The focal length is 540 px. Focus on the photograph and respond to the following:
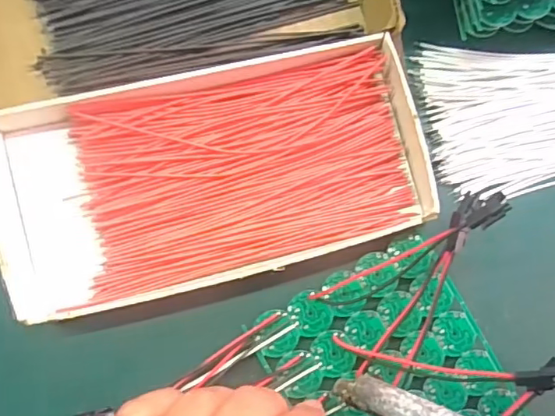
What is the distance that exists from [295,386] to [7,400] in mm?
131

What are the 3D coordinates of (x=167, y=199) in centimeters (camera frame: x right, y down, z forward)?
(-4.9, -0.3, 26.3)

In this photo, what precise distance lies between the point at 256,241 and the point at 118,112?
0.085m

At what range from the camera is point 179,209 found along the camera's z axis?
261 mm

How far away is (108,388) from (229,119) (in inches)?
5.41

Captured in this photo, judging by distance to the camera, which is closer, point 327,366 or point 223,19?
point 327,366

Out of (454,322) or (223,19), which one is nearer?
(454,322)

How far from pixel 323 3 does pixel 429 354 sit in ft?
0.596

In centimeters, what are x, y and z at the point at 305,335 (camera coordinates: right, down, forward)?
(1.4, 6.0, 25.1)

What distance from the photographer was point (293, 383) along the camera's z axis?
246 mm

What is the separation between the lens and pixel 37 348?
0.869ft

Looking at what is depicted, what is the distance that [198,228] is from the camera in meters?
0.259

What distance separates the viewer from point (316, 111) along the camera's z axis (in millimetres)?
267

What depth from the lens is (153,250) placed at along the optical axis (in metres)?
0.258

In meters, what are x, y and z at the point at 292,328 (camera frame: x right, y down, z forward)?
(0.008, 0.057, 0.251)

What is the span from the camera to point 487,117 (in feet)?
0.863

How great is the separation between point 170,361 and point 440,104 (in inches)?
7.18

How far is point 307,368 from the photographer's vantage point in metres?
0.247

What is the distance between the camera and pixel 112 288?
0.839ft

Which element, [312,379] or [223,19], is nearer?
[312,379]

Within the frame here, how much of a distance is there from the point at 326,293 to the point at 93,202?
0.114 meters
